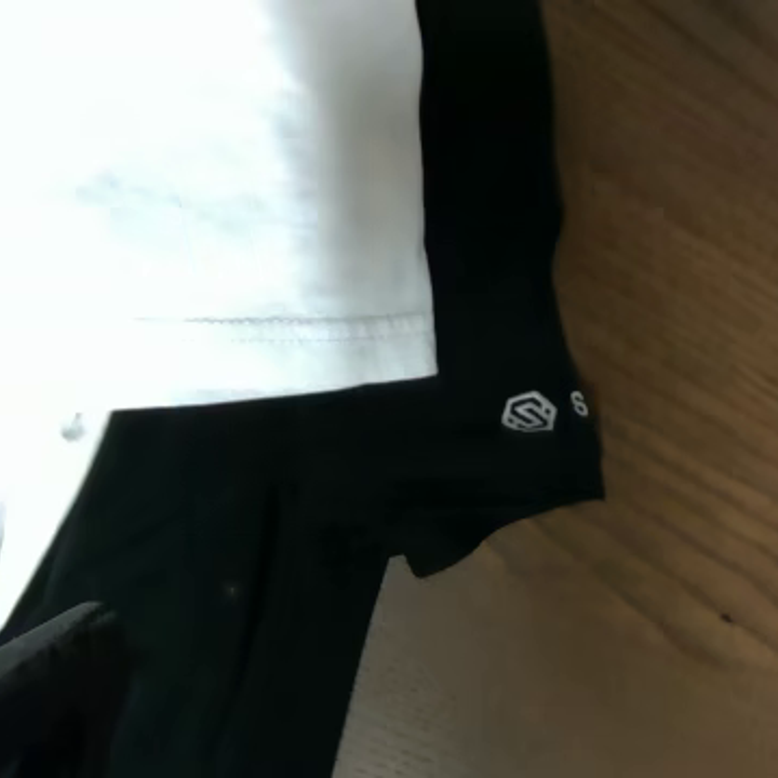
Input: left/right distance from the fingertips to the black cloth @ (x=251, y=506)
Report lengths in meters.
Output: Left by 0.067 m.
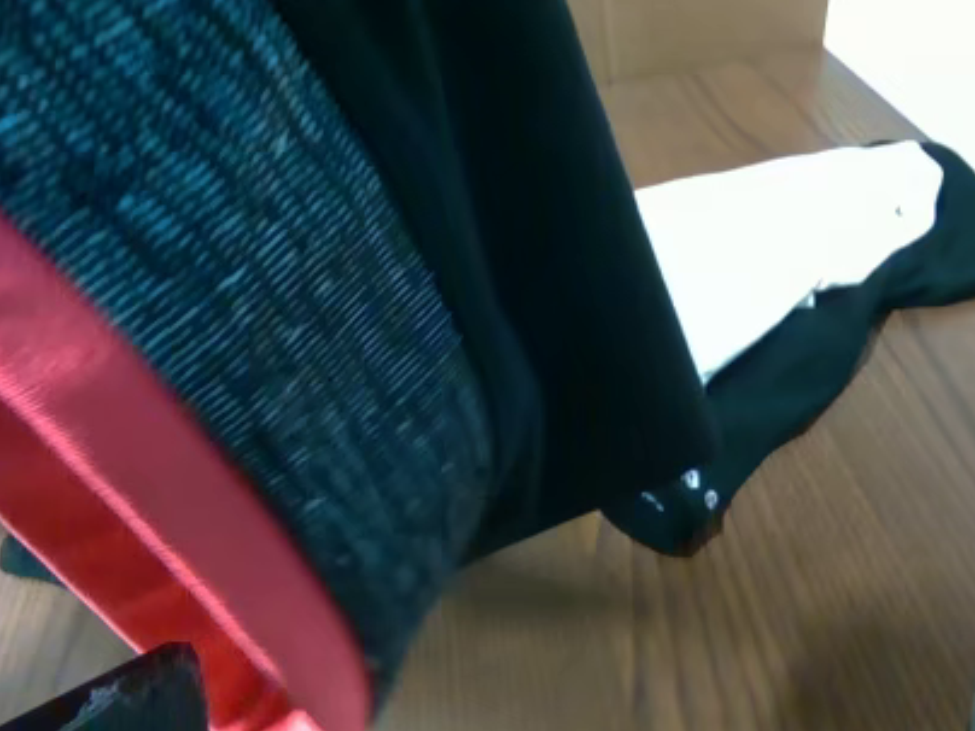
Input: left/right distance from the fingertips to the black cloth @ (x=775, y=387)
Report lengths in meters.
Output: Right by 0.101 m.
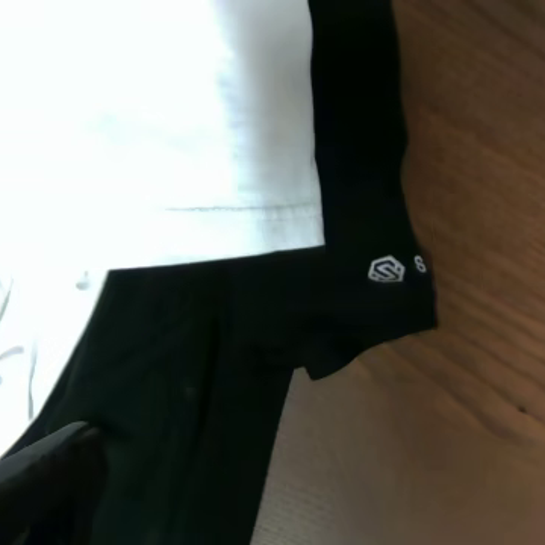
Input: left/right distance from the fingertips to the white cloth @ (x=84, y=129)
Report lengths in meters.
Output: Left by 0.112 m.
